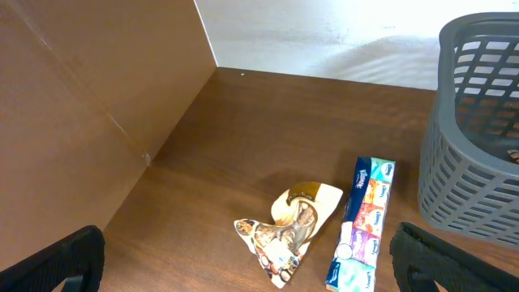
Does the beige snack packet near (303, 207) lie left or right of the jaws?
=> Pretty sure it's right.
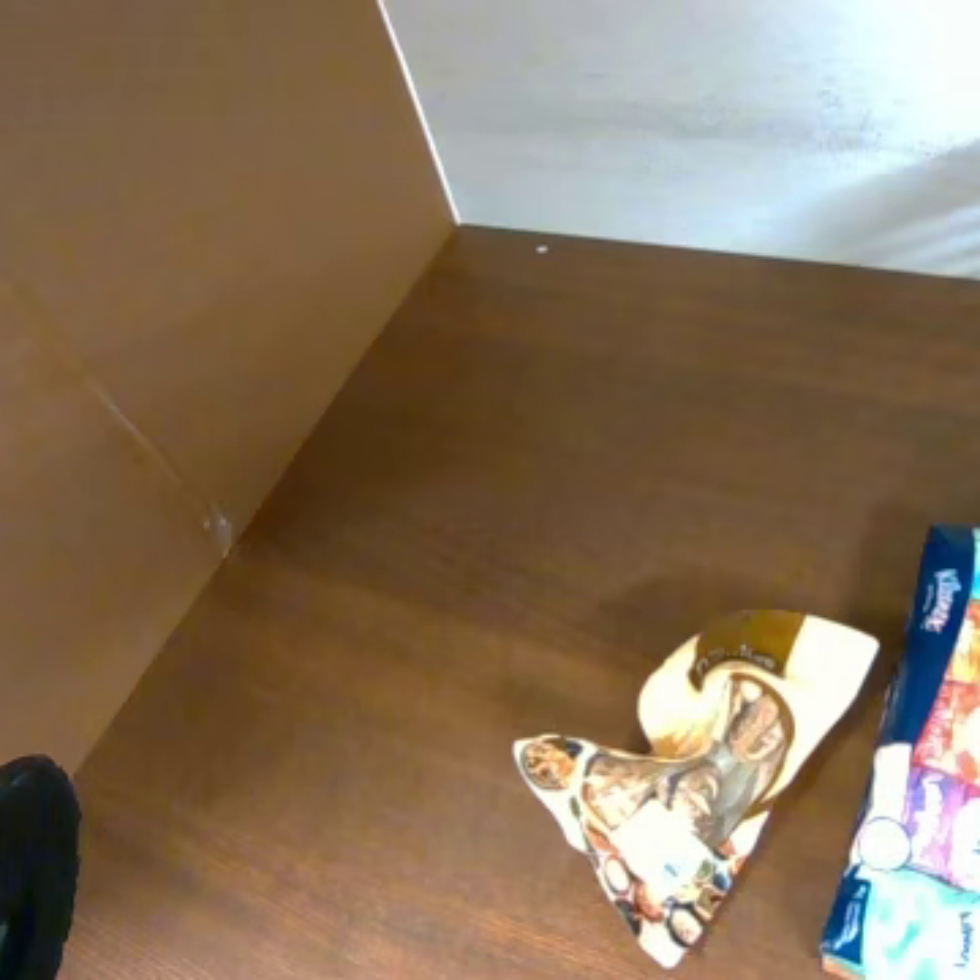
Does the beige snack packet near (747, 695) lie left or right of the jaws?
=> Pretty sure it's right.
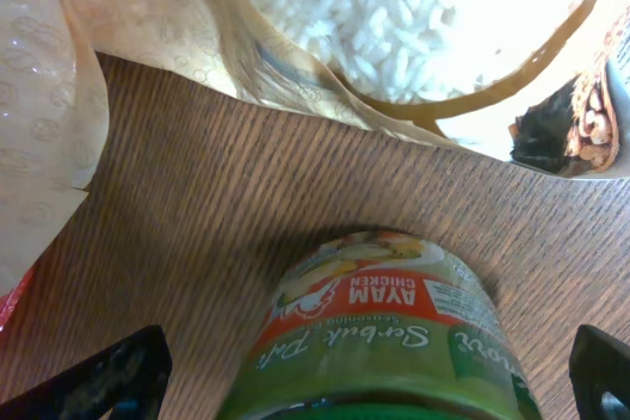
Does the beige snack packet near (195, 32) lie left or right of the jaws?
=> Pretty sure it's left.
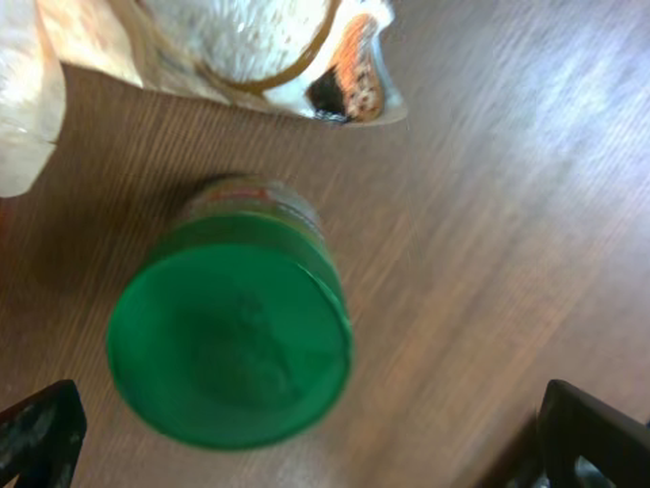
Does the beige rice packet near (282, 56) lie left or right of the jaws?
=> Pretty sure it's left.
